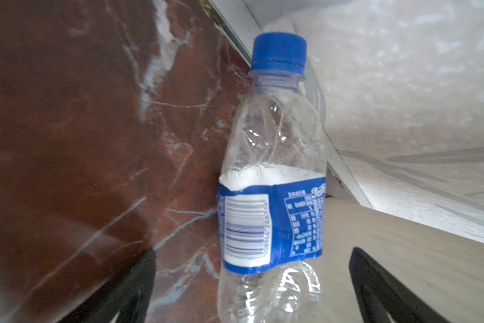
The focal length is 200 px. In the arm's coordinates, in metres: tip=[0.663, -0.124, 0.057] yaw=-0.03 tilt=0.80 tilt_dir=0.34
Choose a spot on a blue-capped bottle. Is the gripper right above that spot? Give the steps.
Blue-capped bottle: pixel (273, 178)
Going straight down, the gripper lands at: (250, 261)
Gap right in the picture ≈ 0.010 m
Gap up in the picture ≈ 0.037 m
Picture right, in the arm's axes = (cos(yaw), sin(yaw)) = (cos(-0.03), sin(-0.03)) = (1.000, -0.030)
Picture up, in the arm's axes = (-sin(yaw), cos(yaw)) = (0.030, 1.000)
Move = gap right · picture right + gap up · picture up = 0.010 · (1.000, -0.030) + 0.037 · (0.030, 1.000) = (0.011, 0.037) m
Target = tip + move = (0.663, -0.124) + (0.011, 0.037) = (0.674, -0.087) m
Length of the move = √(0.011² + 0.037²) = 0.039 m
Lined up (within 0.02 m)? 0.039 ≥ 0.02, so no
